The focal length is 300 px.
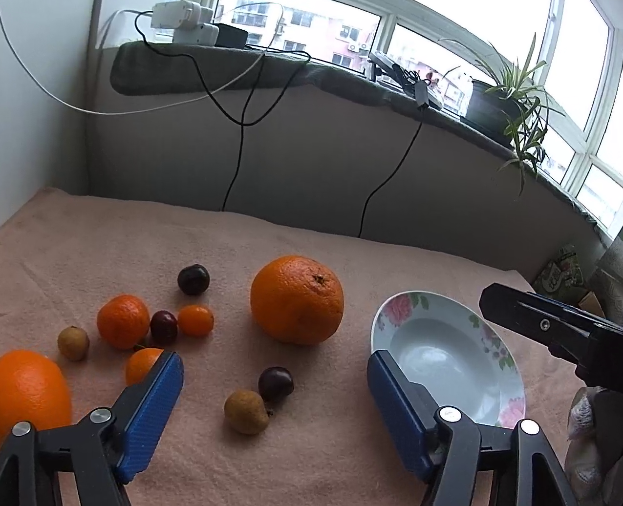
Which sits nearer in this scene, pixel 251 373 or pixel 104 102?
pixel 251 373

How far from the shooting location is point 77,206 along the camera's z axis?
28.0 cm

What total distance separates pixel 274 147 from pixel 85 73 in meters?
0.343

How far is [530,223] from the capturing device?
62.6 centimetres

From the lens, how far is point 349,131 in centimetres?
44.3

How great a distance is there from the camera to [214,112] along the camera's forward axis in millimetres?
395

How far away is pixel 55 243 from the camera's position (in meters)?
0.228

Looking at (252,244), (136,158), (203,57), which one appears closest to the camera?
(252,244)

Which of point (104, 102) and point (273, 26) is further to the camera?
point (273, 26)

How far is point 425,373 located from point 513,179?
0.526 m

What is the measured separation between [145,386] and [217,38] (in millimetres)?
492

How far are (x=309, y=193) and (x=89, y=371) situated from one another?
16.22 inches

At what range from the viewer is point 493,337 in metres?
0.273

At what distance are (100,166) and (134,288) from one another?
336 mm

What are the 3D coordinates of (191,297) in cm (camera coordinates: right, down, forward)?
(-10.2, 3.7, 24.1)

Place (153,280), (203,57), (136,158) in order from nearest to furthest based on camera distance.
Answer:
(153,280) → (203,57) → (136,158)

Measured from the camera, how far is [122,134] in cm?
38.8

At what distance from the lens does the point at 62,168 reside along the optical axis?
1.078 ft

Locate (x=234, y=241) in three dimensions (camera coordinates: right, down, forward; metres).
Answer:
(-0.082, -0.013, 0.312)

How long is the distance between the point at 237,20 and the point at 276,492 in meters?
1.342

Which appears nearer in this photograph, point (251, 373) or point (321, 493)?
point (321, 493)

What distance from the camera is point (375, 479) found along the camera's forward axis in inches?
6.22

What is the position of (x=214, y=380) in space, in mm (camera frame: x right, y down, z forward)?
(-67, 90, 190)
